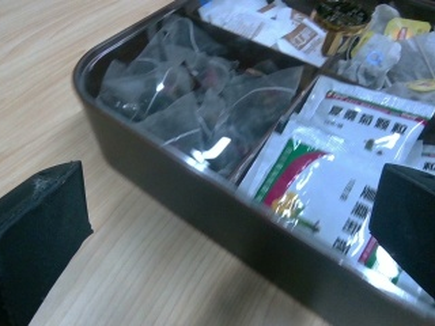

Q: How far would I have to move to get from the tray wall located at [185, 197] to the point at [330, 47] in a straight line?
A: About 0.202 m.
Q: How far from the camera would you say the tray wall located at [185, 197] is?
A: About 0.166 m.
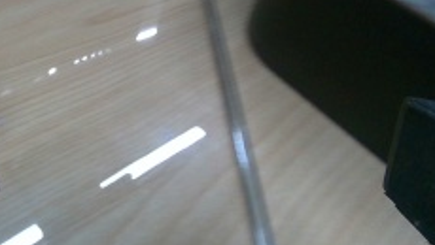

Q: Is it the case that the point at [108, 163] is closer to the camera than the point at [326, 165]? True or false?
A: True.
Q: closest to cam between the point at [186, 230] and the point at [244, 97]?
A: The point at [186, 230].
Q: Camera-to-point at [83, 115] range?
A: About 0.169 m.
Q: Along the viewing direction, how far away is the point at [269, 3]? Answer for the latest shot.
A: About 0.195 m.
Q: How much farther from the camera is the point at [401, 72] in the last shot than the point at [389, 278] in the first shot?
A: 0.031 m.
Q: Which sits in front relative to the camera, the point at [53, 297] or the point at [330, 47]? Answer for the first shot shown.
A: The point at [53, 297].
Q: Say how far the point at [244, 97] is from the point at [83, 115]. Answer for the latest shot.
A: About 0.074 m.
